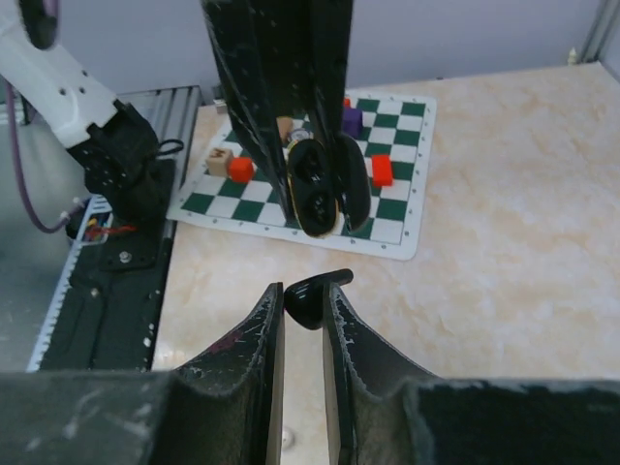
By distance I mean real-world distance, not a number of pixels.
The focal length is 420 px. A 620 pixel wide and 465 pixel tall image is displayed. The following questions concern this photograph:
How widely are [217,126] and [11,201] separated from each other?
12.71 inches

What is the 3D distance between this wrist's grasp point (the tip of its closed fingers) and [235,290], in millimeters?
352

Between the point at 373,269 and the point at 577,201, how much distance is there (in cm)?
28.2

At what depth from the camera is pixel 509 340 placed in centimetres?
41.7

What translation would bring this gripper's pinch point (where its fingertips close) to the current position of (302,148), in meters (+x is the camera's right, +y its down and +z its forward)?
(-0.003, -0.065, 0.072)

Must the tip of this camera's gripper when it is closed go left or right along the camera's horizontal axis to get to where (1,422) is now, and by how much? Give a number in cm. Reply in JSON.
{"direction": "left", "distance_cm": 2.2}

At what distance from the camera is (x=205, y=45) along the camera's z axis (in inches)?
28.25

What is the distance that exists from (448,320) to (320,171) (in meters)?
0.29

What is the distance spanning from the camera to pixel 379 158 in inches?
23.05

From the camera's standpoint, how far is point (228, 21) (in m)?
0.19

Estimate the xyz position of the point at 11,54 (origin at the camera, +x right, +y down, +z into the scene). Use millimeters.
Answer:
(-278, -165, 391)

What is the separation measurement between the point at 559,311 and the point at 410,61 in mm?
523

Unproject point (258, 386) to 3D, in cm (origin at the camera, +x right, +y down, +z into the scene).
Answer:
(-0.8, 2.5, 6.8)

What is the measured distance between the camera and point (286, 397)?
403 mm

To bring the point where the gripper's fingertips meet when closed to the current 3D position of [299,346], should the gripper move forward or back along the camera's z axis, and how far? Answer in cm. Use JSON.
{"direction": "forward", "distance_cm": 28.7}

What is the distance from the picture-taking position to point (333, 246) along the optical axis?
1.680ft

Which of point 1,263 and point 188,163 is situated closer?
point 1,263

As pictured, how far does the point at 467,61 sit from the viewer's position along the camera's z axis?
2.529 feet

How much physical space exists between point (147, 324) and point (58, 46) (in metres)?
0.30

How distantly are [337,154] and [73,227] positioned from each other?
488 millimetres

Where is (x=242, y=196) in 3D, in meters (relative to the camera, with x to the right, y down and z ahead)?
(-0.093, -0.050, 0.583)

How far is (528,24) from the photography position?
72.3 centimetres

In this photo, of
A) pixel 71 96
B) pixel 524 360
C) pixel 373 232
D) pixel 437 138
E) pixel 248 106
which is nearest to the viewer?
pixel 248 106

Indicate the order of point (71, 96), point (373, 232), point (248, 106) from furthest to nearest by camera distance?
point (373, 232), point (71, 96), point (248, 106)

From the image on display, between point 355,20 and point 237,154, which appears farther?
point 355,20

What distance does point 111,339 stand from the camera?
0.46 metres
